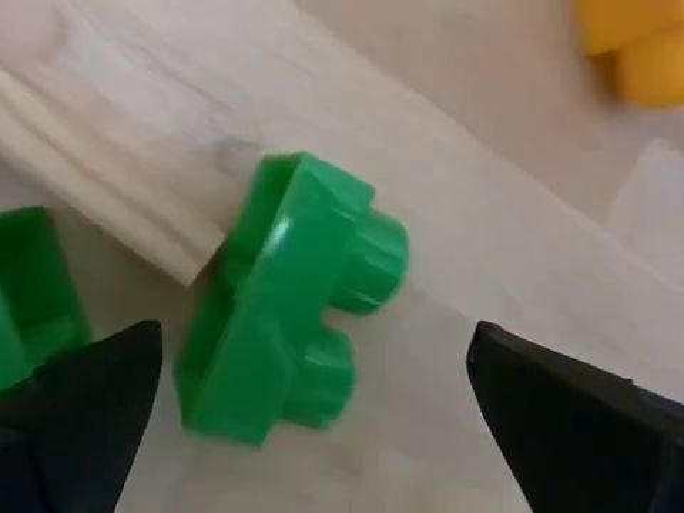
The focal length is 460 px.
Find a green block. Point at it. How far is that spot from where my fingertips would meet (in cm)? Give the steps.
Where the fingertips would meet: pixel (319, 337), depth ≈ 10.9 cm
Green block: pixel (317, 251), depth ≈ 10.3 cm
Ahead = object depth − fingertip depth = 10.3 − 10.9 = -0.6 cm
Right of the fingertips ≈ -0.1 cm
Down from the fingertips ≈ -2.0 cm
Straight-line distance = √(ahead² + right² + down²) = √((-0.6)² + (-0.1)² + (-2.0)²) = 2.1 cm
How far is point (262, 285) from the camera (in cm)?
10.1
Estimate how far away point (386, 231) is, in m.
0.117
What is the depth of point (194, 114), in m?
0.123
